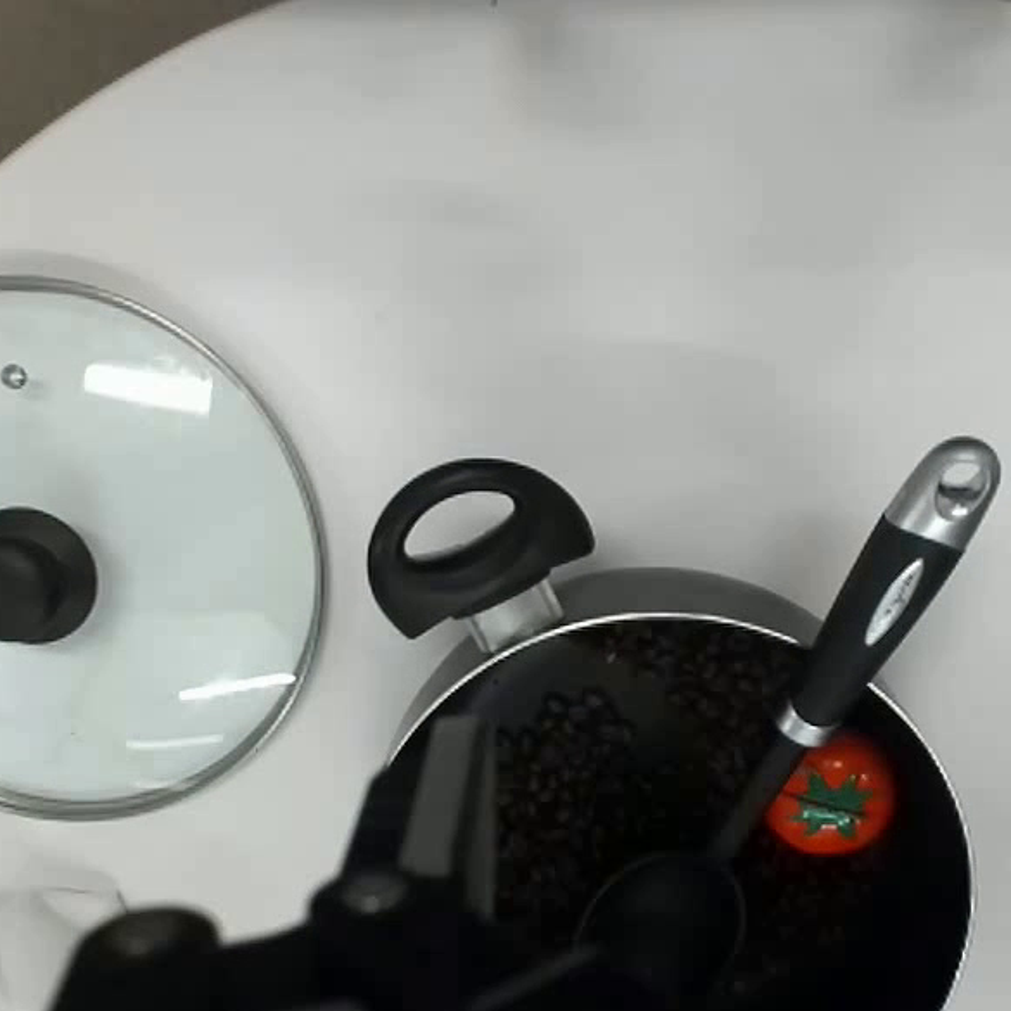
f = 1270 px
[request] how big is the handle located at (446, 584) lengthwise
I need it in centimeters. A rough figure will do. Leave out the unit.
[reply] 8
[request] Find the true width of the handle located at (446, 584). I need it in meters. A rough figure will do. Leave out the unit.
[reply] 0.05
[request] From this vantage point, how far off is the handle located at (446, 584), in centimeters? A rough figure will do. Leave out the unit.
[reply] 47
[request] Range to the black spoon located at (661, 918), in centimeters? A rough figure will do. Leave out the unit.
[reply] 53
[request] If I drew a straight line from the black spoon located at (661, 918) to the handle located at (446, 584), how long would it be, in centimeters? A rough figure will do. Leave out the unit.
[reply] 18
